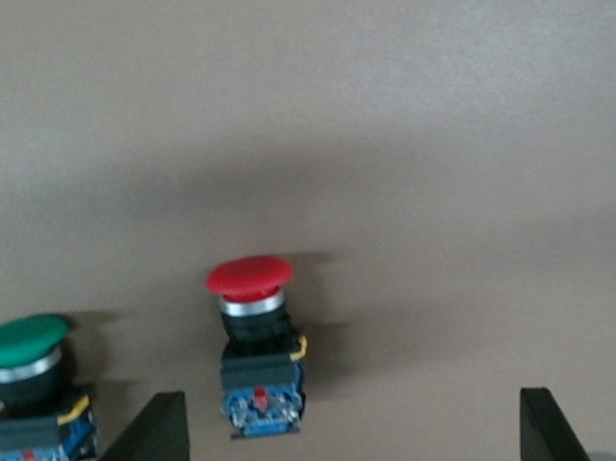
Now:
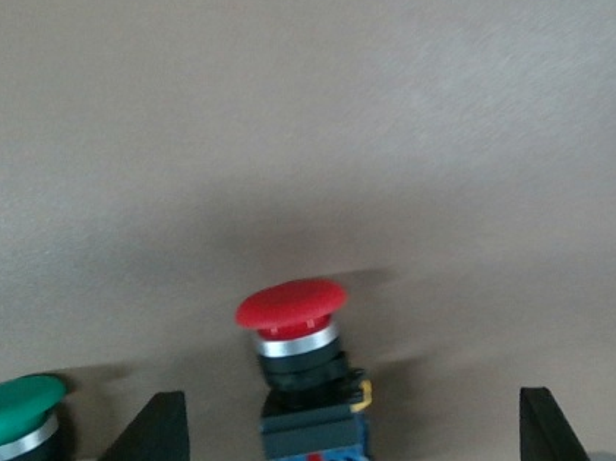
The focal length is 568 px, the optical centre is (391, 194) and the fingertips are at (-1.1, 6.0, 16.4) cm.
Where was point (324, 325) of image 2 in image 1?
[274, 293]
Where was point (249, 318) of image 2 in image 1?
[215, 285]
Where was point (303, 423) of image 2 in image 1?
[253, 365]
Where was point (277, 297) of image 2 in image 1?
[238, 270]
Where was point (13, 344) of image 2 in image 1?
[27, 287]
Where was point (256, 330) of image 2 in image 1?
[221, 294]
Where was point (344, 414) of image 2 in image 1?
[285, 361]
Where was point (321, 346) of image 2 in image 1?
[270, 309]
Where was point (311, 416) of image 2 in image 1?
[259, 360]
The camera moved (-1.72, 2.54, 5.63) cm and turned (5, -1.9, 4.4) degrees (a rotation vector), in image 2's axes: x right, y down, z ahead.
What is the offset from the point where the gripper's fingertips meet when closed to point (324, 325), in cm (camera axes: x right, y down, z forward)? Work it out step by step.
In image 1: (274, 293)
Lens distortion: small
Without the rotation = (274, 293) rotated by (-5, 1.9, -4.4) degrees = (301, 352)
Disparity in y = 352 - 325 = 27 px
Pixels from centre = 352 - 194 = 158 px
Depth = (focal length × move down - pixels from centre × move ahead) / disparity = (568 × 2.54 - 158 × 5.63) / 27 = (1442.72 - 889.54) / 27 = 553.18 / 27 = 20.5 cm
Right of the camera = (x - centre x) × depth / focal length = (324 - 391) × 20.5 / 568 = -2.4 cm
Down from the camera = (y - centre y) × depth / focal length = (325 - 194) × 20.5 / 568 = 4.7 cm
Offset = (right, down, depth) - fingertips = (-2.4, 4.7, 20.5) - (-1.1, 6.0, 16.4) = (-1.3, -1.3, 4.1) cm
If I closed now, would that point be between the fingertips? no
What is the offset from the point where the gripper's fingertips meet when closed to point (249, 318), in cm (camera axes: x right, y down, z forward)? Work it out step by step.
In image 1: (215, 285)
Lens distortion: small
Without the rotation = (215, 285) rotated by (-5, 1.9, -4.4) degrees = (242, 348)
Disparity in y = 348 - 318 = 30 px
Pixels from centre = 348 - 194 = 154 px
Depth = (focal length × move down - pixels from centre × move ahead) / disparity = (568 × 2.54 - 154 × 5.63) / 30 = (1442.72 - 867.02) / 30 = 575.7 / 30 = 19.2 cm
Right of the camera = (x - centre x) × depth / focal length = (249 - 391) × 19.2 / 568 = -4.8 cm
Down from the camera = (y - centre y) × depth / focal length = (318 - 194) × 19.2 / 568 = 4.2 cm
Offset = (right, down, depth) - fingertips = (-4.8, 4.2, 19.2) - (-1.1, 6.0, 16.4) = (-3.7, -1.8, 2.8) cm
If I closed now, would that point be between the fingertips? no
